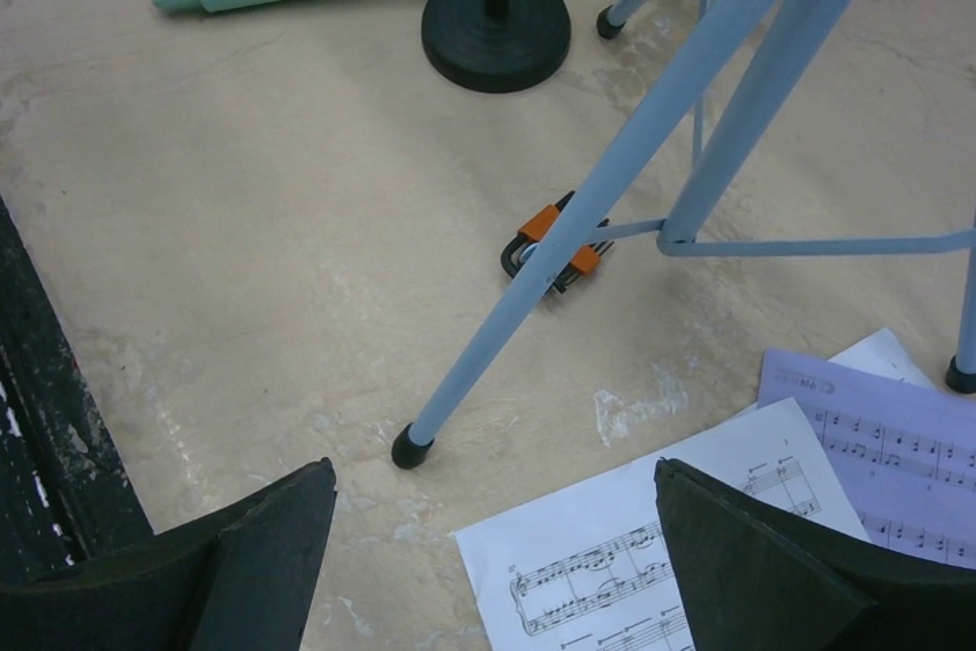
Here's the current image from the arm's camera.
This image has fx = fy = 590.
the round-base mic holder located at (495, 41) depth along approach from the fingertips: 36.0 centimetres
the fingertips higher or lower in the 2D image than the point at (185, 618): higher
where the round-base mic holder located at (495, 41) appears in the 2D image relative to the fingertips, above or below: above
